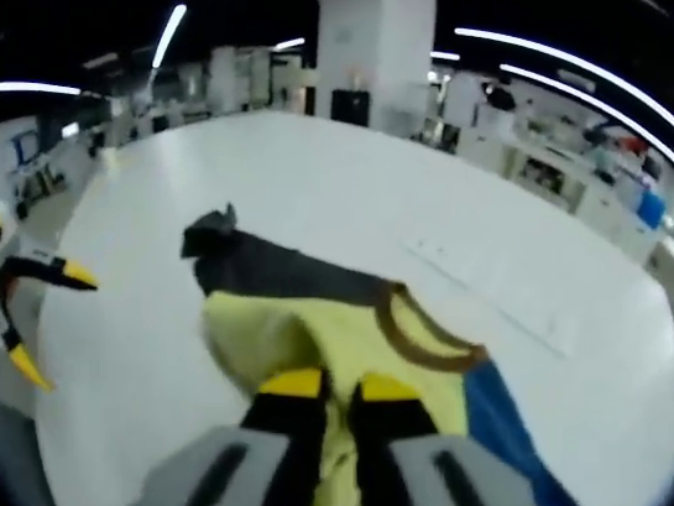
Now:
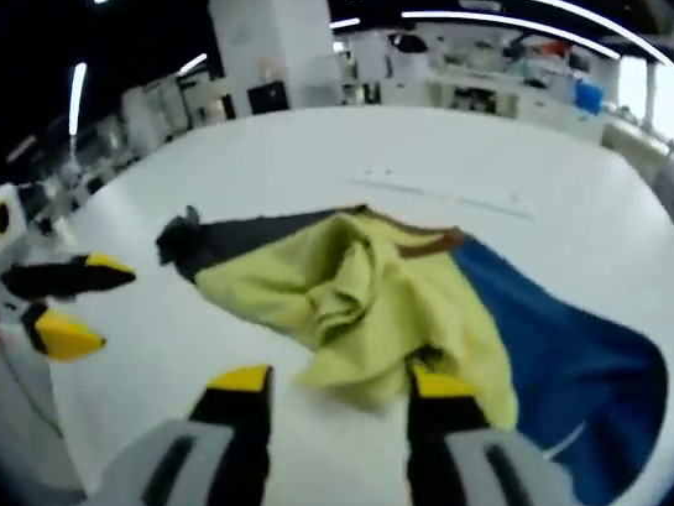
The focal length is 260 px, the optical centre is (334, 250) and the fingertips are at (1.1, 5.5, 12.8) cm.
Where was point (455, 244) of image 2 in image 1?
[474, 365]
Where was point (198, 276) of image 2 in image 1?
[212, 293]
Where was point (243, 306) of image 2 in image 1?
[240, 357]
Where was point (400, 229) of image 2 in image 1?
[428, 328]
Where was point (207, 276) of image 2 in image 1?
[218, 301]
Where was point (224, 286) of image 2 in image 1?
[231, 323]
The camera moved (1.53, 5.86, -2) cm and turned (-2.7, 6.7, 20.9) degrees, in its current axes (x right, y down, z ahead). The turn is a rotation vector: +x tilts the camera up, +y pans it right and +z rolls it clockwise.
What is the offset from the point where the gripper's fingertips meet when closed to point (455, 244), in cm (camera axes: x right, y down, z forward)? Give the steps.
In image 1: (474, 365)
Lens distortion: too large to triangulate
Depth by eye ≈ 25.0 cm
Right of the camera ≈ 12.6 cm
Down from the camera ≈ -0.6 cm
Offset = (right, down, depth) - fingertips = (12.6, -0.6, 25.0) - (1.1, 5.5, 12.8) = (11.5, -6.1, 12.2) cm
Would closing now pinch that exact spot? no
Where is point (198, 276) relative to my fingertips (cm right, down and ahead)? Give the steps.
In image 1: (212, 293)
Lens distortion: too large to triangulate
Depth by eye ≈ 25.7 cm
Right of the camera ≈ -15.0 cm
Down from the camera ≈ 2.9 cm
Offset = (right, down, depth) - fingertips = (-15.0, 2.9, 25.7) - (1.1, 5.5, 12.8) = (-16.1, -2.6, 12.9) cm
Would closing now pinch that exact spot? no
